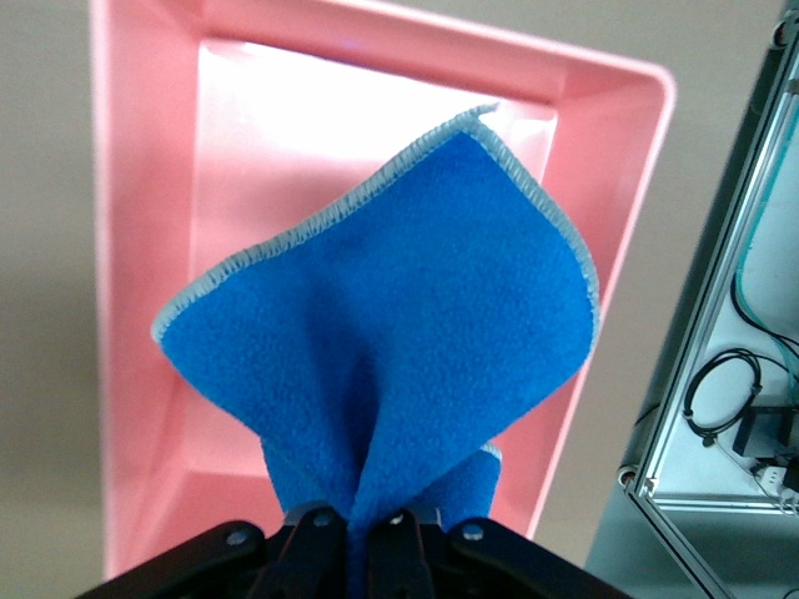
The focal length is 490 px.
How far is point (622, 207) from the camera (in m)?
0.237
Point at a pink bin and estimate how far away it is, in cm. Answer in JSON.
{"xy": [245, 111], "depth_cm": 28.5}
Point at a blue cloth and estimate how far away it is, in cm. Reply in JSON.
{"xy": [381, 337], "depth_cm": 15.8}
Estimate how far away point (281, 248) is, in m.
0.183
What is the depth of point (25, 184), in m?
0.288
